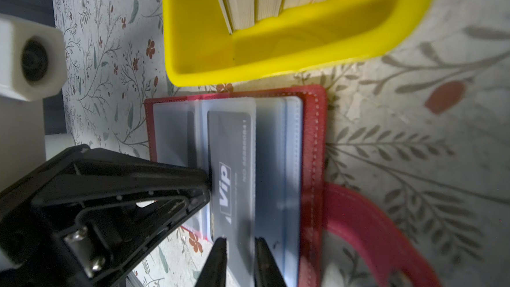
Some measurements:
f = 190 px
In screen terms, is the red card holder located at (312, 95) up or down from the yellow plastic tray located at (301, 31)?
down

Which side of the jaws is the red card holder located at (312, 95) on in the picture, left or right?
right

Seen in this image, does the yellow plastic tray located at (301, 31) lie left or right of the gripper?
right

